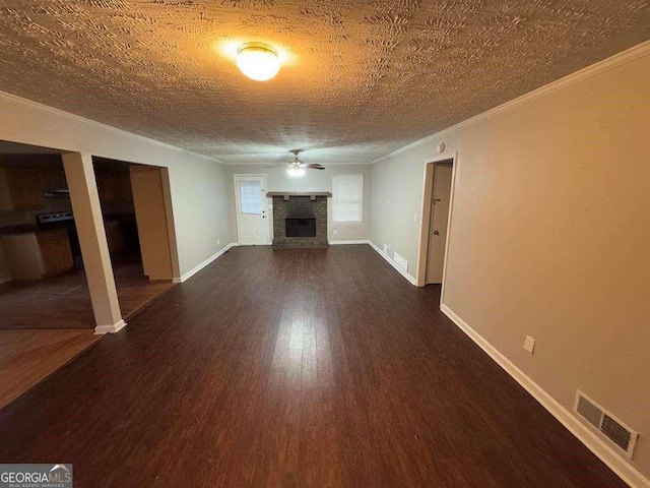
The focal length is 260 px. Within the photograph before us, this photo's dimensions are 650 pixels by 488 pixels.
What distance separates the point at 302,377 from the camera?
7.47 feet

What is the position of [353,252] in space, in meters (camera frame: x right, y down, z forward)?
(0.74, 0.22, 6.59)

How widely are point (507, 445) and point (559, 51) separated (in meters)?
2.35

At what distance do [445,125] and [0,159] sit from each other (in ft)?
20.8

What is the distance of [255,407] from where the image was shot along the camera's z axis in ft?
6.47

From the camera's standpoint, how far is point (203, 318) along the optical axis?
3.34m

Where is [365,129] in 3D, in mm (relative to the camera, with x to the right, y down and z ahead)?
(494, -1406, 3166)

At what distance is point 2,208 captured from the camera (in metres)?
4.60

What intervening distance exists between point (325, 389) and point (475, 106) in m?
2.82

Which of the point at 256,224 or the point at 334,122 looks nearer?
the point at 334,122

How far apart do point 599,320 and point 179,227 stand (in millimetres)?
5264

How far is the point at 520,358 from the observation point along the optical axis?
2201mm

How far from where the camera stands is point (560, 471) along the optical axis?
151 centimetres

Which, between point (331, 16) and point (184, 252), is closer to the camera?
point (331, 16)

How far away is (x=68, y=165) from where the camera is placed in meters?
2.62

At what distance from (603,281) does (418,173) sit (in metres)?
3.02

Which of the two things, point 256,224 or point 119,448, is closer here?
point 119,448

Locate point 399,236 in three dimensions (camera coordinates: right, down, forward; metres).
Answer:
(1.51, -0.15, 5.21)

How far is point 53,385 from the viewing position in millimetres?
2170

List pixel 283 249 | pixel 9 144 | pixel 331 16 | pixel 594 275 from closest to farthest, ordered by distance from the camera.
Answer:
pixel 331 16 < pixel 594 275 < pixel 9 144 < pixel 283 249

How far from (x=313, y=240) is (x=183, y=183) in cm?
351

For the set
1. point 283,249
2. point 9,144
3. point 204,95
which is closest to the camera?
point 204,95

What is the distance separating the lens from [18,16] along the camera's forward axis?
3.44ft
